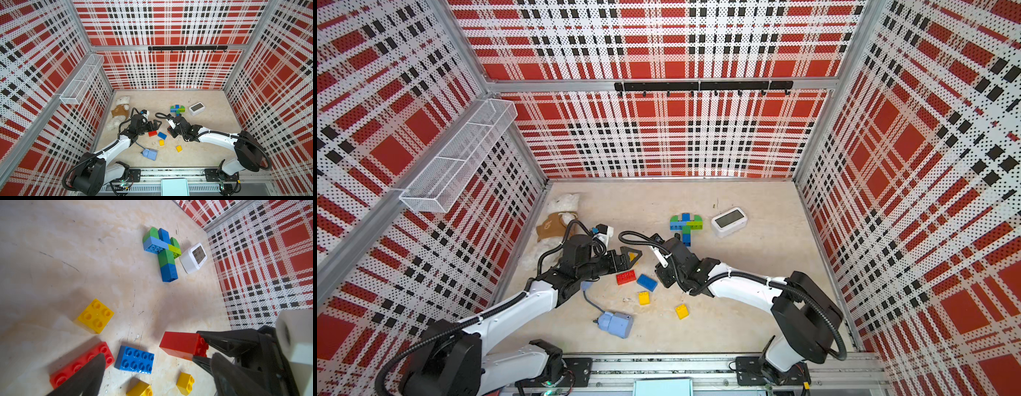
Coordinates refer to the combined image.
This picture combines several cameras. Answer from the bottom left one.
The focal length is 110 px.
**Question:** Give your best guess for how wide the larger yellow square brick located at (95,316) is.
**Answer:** approximately 3.1 centimeters

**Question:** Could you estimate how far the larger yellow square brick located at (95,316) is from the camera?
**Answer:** approximately 14.0 centimeters

